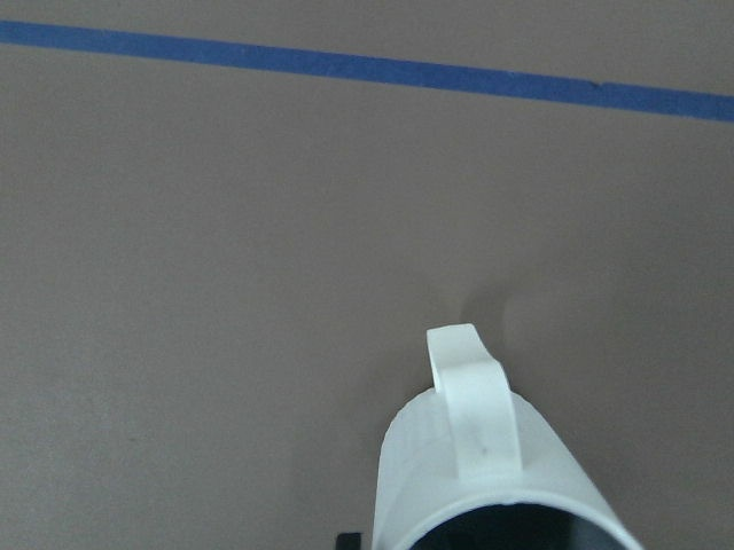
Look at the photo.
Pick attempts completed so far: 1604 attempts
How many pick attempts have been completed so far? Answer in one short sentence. So far, 1604 pick attempts have been completed.
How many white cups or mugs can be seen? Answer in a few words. Just one.
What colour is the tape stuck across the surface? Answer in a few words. It is blue.
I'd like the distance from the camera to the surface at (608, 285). 221 mm
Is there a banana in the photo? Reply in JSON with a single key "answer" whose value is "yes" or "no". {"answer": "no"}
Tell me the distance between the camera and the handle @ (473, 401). 157 mm
